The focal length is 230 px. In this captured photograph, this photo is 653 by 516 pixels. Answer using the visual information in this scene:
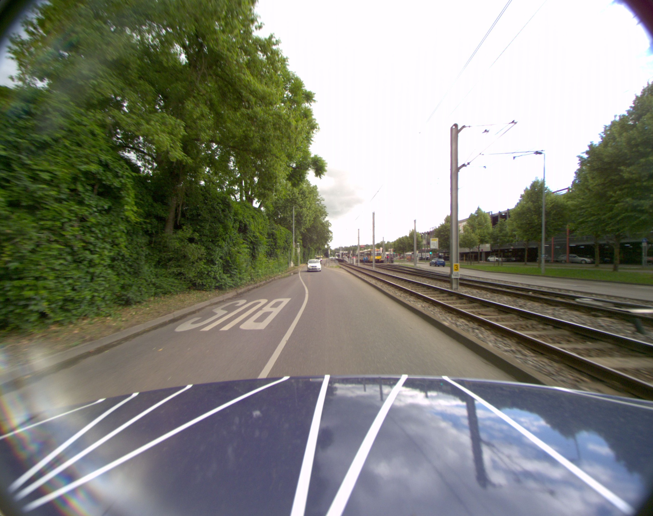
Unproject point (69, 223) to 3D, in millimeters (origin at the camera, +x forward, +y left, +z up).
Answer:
(4504, 5077, 718)

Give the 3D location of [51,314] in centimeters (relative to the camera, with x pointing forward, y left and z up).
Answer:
(424, 511, -99)

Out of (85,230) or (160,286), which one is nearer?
(85,230)

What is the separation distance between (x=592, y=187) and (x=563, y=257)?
2750 cm

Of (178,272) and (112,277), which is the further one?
(178,272)

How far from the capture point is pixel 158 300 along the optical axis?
7915mm

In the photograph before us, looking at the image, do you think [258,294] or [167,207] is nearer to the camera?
[167,207]

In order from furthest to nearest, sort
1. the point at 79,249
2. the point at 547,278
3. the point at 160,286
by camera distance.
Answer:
the point at 547,278, the point at 160,286, the point at 79,249

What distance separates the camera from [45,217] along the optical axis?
13.5 ft

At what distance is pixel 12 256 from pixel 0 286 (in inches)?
22.5

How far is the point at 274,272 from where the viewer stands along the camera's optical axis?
1962cm

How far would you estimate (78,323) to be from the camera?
477cm

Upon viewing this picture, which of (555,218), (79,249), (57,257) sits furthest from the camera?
(555,218)

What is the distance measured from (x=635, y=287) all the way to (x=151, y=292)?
2442cm

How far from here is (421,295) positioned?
9.54m

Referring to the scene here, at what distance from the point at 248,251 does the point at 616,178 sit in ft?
80.4

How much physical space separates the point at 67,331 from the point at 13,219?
220 centimetres

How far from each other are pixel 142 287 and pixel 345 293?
7344 millimetres

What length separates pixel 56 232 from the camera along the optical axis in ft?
14.4

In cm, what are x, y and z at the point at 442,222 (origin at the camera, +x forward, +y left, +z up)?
(5411, -2706, 903)

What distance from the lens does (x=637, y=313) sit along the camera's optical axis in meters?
5.61

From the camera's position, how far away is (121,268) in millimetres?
6911

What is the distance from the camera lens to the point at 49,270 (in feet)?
13.7
